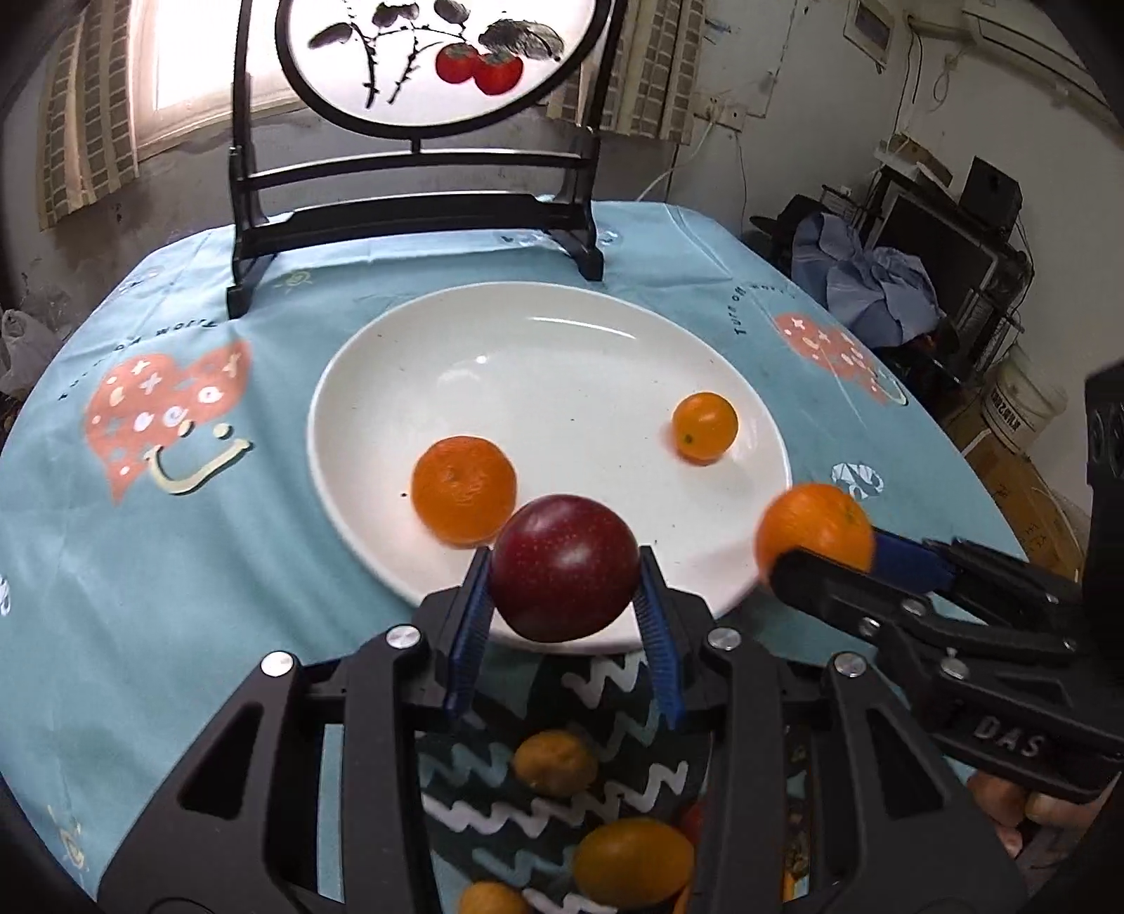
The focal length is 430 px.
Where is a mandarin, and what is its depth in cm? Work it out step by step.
Location: (462, 491)
Edges: (426, 529), (503, 452)
Apparent size = √((503 - 426)² + (529 - 452)²) = 109 px
Real size ≈ 4.5 cm
Depth = focal length × real size / apparent size = 430 × 4.5 / 109 = 17.8 cm
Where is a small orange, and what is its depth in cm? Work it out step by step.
Location: (704, 427)
Edges: (680, 458), (725, 397)
Apparent size = √((725 - 680)² + (458 - 397)²) = 76 px
Real size ≈ 4.3 cm
Depth = focal length × real size / apparent size = 430 × 4.3 / 76 = 24.3 cm
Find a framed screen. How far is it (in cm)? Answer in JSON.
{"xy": [415, 211], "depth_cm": 35.9}
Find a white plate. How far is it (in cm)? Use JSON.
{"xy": [563, 338], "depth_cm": 29.8}
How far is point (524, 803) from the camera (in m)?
0.12
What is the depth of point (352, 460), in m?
0.19
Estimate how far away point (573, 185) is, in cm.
39.6
